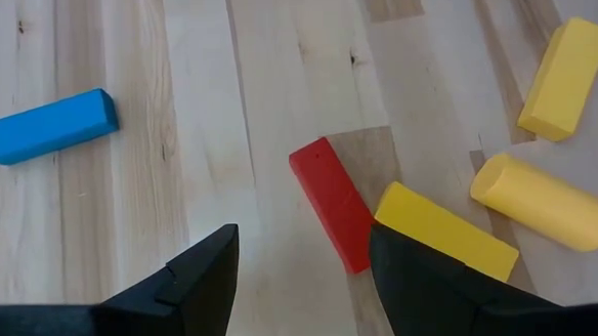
To crop this photo so the blue block seen at column 47, row 125 stays in but the yellow block seen at column 444, row 233 is cut off, which side should I trim from, left or right? Right.
If the red block seen at column 331, row 204 and the yellow block seen at column 444, row 233 swapped places, which one would move rightward in the picture, the red block seen at column 331, row 204 or the yellow block seen at column 444, row 233? The red block.
Which is safer from a crop that removes the bottom part of the photo, the yellow block seen at column 444, row 233 or the blue block seen at column 47, row 125? The blue block.
Which side of the red block seen at column 331, row 204, left or right from the camera's view, is nearer to the blue block seen at column 47, row 125 for a hand to reach in? Left.
